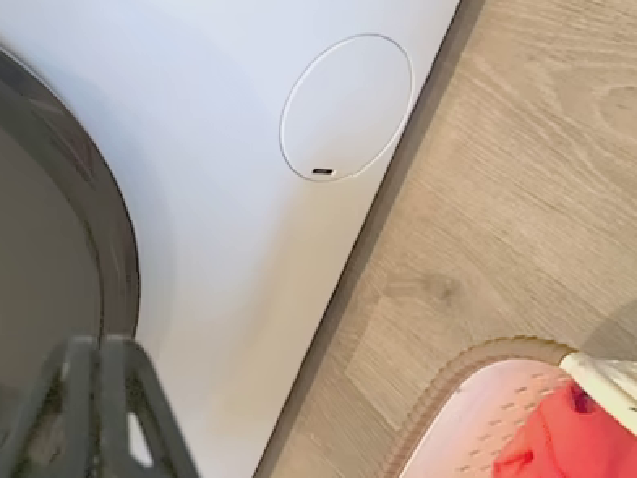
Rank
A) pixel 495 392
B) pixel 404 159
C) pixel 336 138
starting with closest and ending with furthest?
pixel 495 392
pixel 336 138
pixel 404 159

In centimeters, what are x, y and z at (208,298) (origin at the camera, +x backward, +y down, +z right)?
(-64.8, 4.8, -8.7)

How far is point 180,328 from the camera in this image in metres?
0.647

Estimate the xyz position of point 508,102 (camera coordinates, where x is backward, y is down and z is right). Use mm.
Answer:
(-630, -98, 130)

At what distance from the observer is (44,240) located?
20.03 inches

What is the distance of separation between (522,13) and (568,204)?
0.144 metres

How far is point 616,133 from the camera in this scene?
56.6 centimetres

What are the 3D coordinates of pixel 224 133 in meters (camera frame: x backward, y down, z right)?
(-0.572, -0.075, -0.066)

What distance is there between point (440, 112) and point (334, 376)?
0.257 m

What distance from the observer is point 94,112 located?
50.7 centimetres

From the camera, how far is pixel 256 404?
0.751 m

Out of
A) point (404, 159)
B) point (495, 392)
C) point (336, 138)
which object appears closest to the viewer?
point (495, 392)

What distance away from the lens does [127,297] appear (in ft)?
1.819

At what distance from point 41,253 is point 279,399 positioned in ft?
1.063

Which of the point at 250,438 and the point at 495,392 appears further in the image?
the point at 250,438

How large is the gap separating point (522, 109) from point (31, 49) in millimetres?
348

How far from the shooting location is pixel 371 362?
2.403 ft

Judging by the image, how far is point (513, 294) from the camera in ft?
2.039

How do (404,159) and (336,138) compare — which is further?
(404,159)

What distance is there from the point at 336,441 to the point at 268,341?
129 mm

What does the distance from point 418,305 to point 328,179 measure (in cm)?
13.0

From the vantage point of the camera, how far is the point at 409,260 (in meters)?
0.700
